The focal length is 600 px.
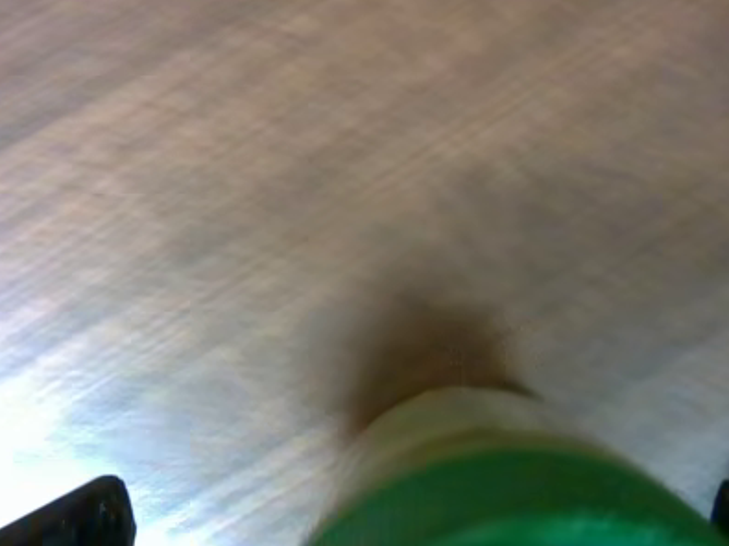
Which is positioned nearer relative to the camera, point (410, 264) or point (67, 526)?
point (67, 526)

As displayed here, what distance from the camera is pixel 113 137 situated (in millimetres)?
145

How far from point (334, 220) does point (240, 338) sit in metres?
0.035

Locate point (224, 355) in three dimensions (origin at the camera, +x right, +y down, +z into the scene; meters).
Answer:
(-0.032, 0.019, 0.140)

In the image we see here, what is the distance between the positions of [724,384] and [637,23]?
0.287 feet

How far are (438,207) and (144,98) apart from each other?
0.073 metres

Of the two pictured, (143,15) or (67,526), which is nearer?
(67,526)

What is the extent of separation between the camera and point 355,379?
5.40 inches

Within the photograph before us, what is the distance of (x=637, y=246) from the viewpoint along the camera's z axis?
0.440 ft

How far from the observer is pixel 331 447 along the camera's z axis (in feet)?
0.448

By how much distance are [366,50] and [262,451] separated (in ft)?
0.313

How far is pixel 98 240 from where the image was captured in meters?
0.144

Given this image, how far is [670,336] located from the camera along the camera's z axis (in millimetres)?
132

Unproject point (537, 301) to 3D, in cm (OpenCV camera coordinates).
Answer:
(4.0, 0.7, 13.5)

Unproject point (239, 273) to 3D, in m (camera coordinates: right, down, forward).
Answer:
(-0.028, 0.000, 0.140)

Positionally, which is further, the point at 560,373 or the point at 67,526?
the point at 560,373

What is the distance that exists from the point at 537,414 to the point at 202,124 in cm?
10.2

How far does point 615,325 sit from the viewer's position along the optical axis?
0.133 m

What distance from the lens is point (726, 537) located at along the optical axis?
0.276 ft

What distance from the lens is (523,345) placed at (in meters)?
0.135

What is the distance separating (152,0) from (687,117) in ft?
0.422
